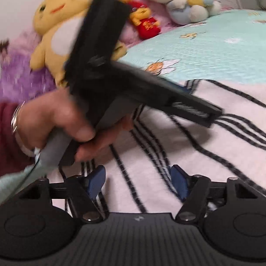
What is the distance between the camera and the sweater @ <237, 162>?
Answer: 12 cm
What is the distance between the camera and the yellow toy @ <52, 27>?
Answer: 68 cm
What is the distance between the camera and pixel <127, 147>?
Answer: 20 cm
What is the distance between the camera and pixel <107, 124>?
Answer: 17 cm
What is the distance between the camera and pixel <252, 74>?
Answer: 20 cm
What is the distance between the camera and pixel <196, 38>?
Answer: 50 cm
